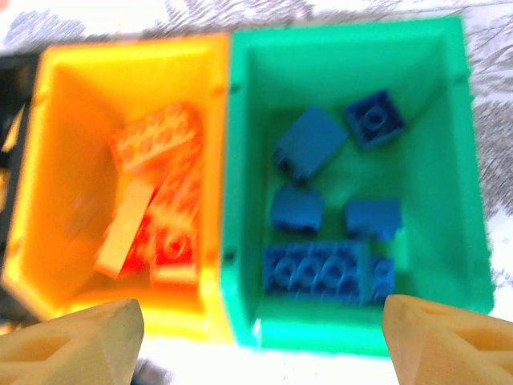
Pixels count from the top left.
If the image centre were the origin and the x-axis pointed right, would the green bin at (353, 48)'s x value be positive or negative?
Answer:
positive
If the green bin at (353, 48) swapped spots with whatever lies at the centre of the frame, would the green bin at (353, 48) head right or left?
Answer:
left
